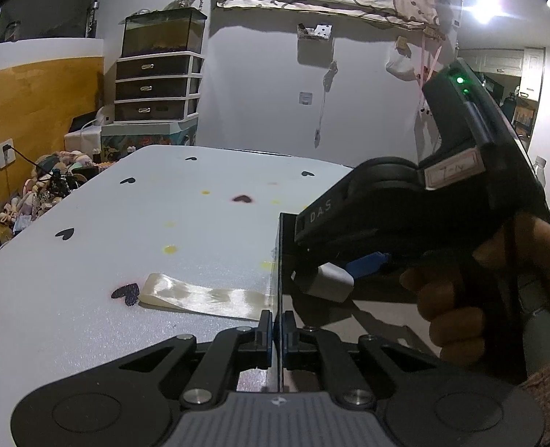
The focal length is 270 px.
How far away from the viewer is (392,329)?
21.4cm

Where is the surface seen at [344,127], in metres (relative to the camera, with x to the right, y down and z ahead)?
(0.301, -0.429, 1.126)

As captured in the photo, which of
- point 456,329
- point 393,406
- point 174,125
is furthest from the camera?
point 174,125

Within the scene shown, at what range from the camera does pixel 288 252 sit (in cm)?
24.4

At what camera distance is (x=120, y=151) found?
35.65 inches

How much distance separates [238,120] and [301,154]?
0.322 metres

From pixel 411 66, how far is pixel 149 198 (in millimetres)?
1165

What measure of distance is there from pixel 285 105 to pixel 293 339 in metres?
1.149

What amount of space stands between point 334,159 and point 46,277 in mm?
1161

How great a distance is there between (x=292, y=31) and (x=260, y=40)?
14.2 centimetres

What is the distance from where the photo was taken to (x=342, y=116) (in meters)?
1.102

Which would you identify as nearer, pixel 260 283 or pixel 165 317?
pixel 165 317

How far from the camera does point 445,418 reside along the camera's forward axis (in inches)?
1.54

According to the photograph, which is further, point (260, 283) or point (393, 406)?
point (260, 283)

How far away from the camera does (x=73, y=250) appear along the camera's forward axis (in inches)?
9.83

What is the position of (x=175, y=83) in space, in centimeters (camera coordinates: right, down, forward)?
(-36.4, -53.0, 87.1)

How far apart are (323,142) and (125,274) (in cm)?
108.0

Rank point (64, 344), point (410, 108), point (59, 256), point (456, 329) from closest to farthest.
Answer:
point (456, 329) → point (64, 344) → point (59, 256) → point (410, 108)

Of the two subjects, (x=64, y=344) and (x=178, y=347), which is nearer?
(x=178, y=347)

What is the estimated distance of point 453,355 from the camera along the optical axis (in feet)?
0.408

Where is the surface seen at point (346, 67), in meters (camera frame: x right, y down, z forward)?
(0.296, -0.672, 0.993)

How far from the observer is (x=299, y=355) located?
0.288 feet

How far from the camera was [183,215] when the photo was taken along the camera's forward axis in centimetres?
34.5
